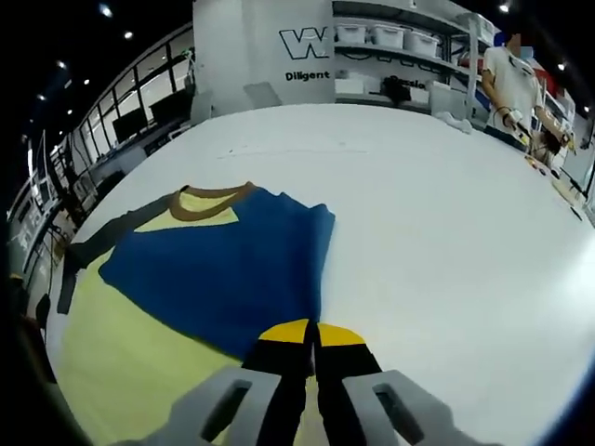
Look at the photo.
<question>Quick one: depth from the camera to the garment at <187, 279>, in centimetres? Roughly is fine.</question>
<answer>15cm</answer>
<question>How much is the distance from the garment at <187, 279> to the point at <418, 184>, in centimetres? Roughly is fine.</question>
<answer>30cm</answer>
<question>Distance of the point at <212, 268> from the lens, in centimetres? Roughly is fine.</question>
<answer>15cm</answer>
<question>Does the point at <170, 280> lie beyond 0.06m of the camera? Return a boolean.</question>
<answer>true</answer>
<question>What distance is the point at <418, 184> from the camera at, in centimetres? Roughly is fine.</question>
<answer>24cm</answer>
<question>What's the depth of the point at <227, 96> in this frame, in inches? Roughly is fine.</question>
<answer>70in</answer>
